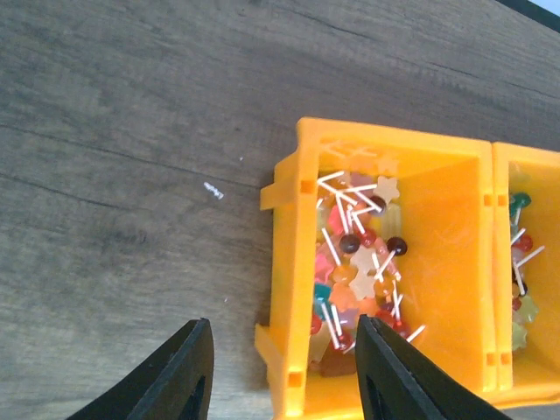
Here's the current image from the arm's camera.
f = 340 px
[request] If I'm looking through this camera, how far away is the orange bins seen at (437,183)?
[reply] 225 mm
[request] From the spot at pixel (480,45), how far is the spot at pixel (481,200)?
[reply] 194 mm
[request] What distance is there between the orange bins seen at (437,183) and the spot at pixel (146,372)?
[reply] 212 mm
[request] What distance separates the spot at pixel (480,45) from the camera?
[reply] 306 mm
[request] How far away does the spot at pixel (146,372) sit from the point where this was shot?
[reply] 63 mm
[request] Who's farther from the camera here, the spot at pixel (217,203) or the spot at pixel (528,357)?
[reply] the spot at pixel (528,357)
